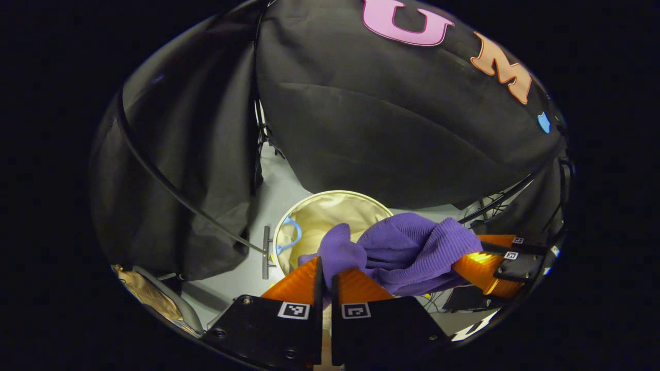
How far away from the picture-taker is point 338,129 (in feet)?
1.692

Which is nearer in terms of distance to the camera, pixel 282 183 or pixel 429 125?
pixel 429 125

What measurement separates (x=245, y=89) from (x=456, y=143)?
749mm

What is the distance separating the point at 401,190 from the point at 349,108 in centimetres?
45.6

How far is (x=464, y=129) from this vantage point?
14.94 inches

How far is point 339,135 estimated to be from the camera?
53.2 cm

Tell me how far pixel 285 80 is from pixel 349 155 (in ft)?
1.248

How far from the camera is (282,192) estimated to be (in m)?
0.747

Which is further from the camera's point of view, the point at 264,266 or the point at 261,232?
the point at 261,232

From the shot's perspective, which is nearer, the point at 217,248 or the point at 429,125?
the point at 429,125

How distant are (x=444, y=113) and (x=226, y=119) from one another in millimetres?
682

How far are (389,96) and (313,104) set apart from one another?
0.787 ft

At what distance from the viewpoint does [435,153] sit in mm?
499

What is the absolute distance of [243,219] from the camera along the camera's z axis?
24.62 inches

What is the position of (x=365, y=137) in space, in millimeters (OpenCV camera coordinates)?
(117, -193, 522)

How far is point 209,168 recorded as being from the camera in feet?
1.403

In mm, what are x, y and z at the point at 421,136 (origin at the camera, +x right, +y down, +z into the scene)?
(300, -196, 463)

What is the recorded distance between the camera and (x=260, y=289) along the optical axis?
0.504 meters

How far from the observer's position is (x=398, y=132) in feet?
1.569

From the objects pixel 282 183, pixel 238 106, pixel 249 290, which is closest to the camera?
pixel 238 106

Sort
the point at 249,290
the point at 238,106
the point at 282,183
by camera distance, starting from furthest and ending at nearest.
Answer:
the point at 282,183 → the point at 249,290 → the point at 238,106

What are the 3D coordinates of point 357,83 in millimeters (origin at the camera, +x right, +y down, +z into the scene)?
(80, -354, 395)

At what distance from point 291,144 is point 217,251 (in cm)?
56.9
